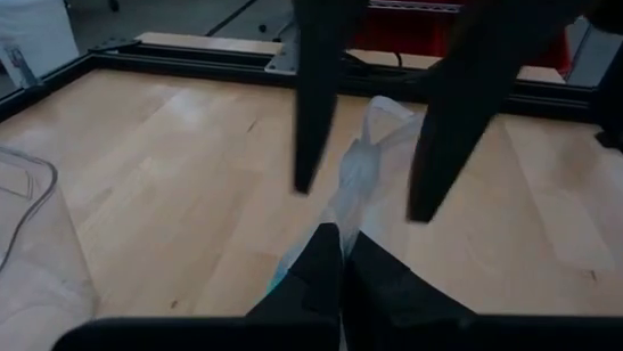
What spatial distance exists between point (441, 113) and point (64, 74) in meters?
0.596

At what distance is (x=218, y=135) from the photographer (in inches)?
16.87

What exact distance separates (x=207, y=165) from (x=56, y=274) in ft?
0.532

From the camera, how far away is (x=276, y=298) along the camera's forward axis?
6.3 cm

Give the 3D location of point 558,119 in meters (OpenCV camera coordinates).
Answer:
(0.317, -0.072, 0.477)

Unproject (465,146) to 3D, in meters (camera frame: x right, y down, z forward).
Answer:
(0.034, -0.007, 0.083)

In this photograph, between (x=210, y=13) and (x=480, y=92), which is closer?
(x=480, y=92)

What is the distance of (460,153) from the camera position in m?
0.084

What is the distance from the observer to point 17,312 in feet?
0.793

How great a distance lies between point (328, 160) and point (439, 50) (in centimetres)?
154.6

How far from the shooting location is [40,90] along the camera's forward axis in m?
0.485

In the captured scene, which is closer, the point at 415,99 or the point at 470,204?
the point at 470,204

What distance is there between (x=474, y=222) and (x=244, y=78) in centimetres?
36.8

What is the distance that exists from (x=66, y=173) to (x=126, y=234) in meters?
0.123

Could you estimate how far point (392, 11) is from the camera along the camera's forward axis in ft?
5.507

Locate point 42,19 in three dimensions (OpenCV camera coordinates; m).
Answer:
(-1.375, -0.794, 1.835)

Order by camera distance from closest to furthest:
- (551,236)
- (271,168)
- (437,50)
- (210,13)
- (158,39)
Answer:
(551,236)
(271,168)
(158,39)
(437,50)
(210,13)

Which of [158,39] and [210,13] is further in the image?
[210,13]

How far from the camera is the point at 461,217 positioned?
32.9cm

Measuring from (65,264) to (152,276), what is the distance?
0.071m

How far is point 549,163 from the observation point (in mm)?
399

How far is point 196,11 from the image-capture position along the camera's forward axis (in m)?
3.578

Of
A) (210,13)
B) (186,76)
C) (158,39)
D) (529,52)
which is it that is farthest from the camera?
(210,13)
